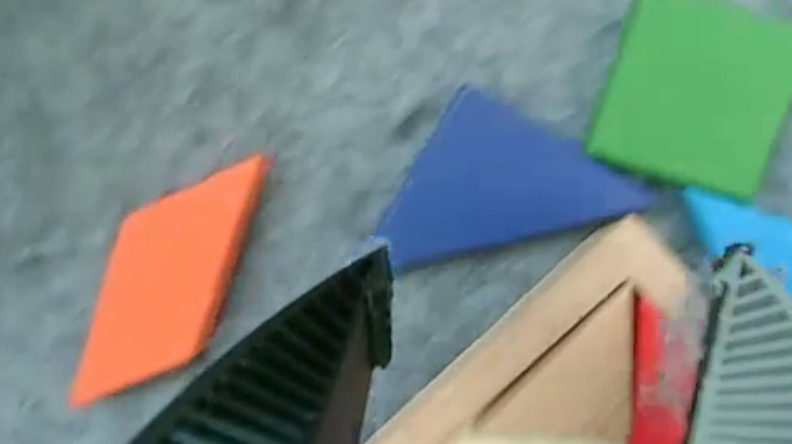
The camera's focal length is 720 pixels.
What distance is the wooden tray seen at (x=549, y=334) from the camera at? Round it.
The camera is 0.15m from the wooden tray seen at (x=549, y=334).

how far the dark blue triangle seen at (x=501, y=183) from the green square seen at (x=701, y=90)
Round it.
Straight line: 0.04m.

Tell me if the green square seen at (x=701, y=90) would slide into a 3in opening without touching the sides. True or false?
True

